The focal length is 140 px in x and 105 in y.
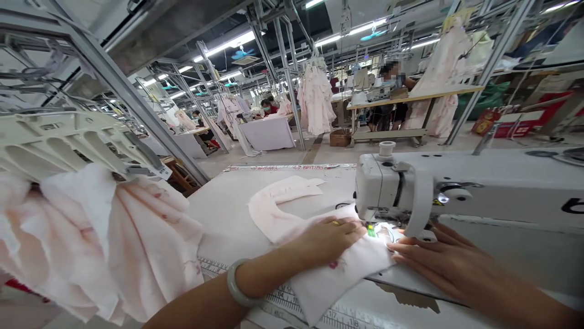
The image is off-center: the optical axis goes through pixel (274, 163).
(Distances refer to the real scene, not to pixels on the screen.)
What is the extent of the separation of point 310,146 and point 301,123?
733mm

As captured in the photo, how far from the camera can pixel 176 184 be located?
5.769 ft

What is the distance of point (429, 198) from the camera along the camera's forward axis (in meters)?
0.122

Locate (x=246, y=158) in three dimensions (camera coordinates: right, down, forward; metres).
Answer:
(-0.574, -0.150, 2.959)

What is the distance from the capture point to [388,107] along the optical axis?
2184 mm

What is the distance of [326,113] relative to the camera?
2115 mm

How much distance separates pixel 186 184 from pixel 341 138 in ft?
7.452

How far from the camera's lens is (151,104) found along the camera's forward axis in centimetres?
314.5

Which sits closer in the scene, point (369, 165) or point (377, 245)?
point (369, 165)

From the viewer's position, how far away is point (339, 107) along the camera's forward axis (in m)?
2.954

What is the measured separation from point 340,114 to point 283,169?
3.344 m

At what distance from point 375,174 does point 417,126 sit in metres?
3.041

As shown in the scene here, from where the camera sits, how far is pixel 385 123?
2383mm

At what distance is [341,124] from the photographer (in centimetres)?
349.4

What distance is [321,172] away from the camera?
52.8 cm

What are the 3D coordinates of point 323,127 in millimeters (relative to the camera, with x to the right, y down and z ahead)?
(756, -730, 2174)

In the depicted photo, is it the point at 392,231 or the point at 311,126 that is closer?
the point at 392,231

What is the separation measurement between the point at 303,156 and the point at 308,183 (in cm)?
189.4

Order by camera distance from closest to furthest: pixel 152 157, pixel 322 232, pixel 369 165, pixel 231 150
pixel 369 165 → pixel 152 157 → pixel 322 232 → pixel 231 150

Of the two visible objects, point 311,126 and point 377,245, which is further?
point 311,126

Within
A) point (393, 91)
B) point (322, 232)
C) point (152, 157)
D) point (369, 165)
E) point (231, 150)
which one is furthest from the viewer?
point (231, 150)

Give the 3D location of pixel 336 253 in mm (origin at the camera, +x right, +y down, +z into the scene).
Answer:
(101, 194, 232)

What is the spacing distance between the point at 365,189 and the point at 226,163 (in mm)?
3401
